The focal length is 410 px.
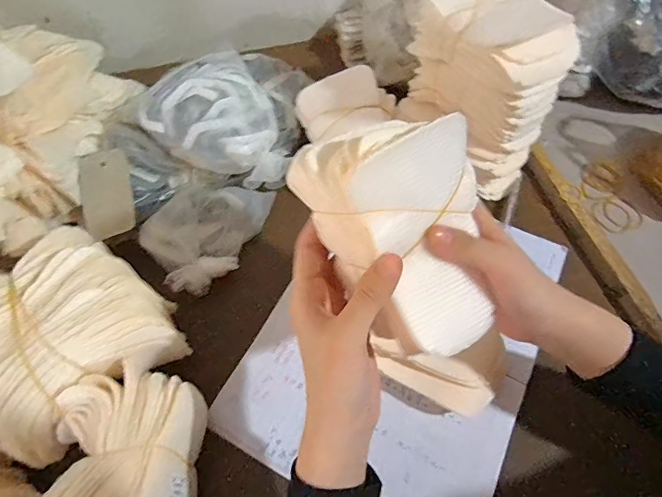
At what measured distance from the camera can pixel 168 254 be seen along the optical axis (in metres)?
0.440

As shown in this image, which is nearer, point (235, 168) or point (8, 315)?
point (8, 315)

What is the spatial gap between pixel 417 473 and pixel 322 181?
0.272 m

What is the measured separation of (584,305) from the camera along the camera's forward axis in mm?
284

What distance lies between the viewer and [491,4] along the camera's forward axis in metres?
0.376

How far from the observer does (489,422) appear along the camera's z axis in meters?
0.373

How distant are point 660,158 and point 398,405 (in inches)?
16.31

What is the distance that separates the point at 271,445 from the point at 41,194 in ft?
1.105

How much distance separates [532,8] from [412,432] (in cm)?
39.6

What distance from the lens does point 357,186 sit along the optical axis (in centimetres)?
22.2

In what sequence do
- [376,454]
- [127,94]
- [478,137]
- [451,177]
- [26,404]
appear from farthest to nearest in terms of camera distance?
1. [127,94]
2. [478,137]
3. [376,454]
4. [26,404]
5. [451,177]

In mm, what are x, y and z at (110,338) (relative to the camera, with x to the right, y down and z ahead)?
(-174, 71, 330)

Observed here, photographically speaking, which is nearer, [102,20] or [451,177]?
[451,177]

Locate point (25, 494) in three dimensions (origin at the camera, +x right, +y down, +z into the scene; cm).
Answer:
(-23.0, 18.5, 31.7)

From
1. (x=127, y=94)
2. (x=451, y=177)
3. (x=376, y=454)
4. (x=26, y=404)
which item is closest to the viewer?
(x=451, y=177)

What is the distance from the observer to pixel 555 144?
20.72 inches

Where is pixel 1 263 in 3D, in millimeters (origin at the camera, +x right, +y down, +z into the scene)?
(-323, 15, 414)

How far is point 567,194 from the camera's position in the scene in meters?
0.484

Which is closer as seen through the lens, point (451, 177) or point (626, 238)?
point (451, 177)

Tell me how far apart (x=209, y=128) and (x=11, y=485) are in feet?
1.187

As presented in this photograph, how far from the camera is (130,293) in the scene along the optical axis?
343mm

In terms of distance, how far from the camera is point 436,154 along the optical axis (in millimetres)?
240

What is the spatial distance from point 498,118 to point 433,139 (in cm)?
22.6
